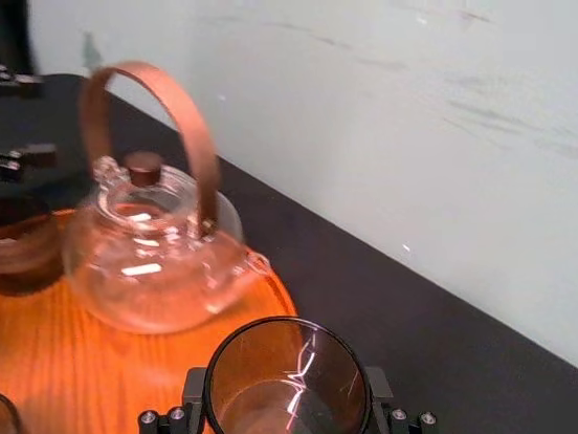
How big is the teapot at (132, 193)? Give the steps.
True size ≈ 18.5 cm
Opposite edges: (84, 86), (193, 326)
Size in pixels = √((193 - 84)² + (326 - 86)²) = 264 px
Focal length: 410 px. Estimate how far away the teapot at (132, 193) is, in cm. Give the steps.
Depth = focal length · true size / size in pixels = 410 · 18.5 / 264 = 28.7 cm
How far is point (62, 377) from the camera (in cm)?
29.5
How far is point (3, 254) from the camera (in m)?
0.312
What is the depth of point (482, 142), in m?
0.323
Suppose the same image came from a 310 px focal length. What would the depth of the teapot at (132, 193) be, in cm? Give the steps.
Depth = focal length · true size / size in pixels = 310 · 18.5 / 264 = 21.7 cm
